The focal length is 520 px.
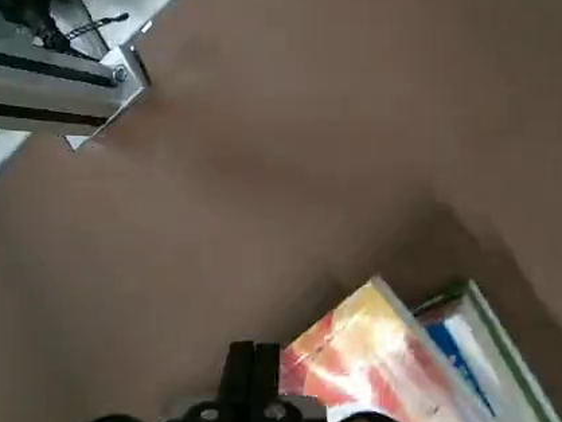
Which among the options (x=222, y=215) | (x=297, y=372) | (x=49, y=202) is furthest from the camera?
(x=49, y=202)

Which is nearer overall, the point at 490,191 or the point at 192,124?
the point at 490,191

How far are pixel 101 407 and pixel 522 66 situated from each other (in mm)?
356

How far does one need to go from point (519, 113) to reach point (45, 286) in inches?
13.90

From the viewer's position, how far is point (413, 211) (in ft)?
0.924

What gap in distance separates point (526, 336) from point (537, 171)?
3.26 inches

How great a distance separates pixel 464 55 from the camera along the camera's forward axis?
26.6cm

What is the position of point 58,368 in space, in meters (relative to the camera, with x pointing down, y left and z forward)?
(0.120, 0.169, 0.403)

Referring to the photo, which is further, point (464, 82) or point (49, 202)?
point (49, 202)

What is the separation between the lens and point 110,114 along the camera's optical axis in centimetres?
35.8

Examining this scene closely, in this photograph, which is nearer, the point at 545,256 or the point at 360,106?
the point at 545,256

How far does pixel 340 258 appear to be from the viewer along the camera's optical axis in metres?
0.301

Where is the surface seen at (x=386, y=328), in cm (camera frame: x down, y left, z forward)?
(5.2, -4.6, 23.2)

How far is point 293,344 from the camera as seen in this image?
254mm

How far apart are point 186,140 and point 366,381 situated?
7.49 inches

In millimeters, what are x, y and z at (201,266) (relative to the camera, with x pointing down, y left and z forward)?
(36, 52, 342)

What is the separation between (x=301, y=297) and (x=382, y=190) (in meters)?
0.081

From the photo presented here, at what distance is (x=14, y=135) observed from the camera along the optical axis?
1.396ft

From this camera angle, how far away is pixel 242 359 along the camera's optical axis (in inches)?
5.57

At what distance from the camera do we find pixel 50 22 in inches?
14.72

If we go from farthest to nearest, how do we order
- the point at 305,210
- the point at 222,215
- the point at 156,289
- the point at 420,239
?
the point at 156,289 → the point at 222,215 → the point at 305,210 → the point at 420,239

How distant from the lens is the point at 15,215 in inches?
16.39

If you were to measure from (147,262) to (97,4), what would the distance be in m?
0.192
